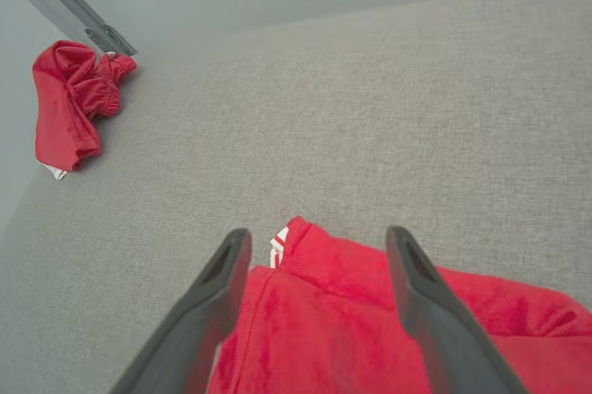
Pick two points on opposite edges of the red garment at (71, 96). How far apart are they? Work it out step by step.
True size ≈ 16.7 cm
Edges: (44, 163), (91, 49)
Size in the image = √((91 - 44)² + (163 - 49)²) = 123 px
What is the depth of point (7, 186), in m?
0.753
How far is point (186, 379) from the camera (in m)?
0.065
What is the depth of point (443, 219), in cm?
22.9
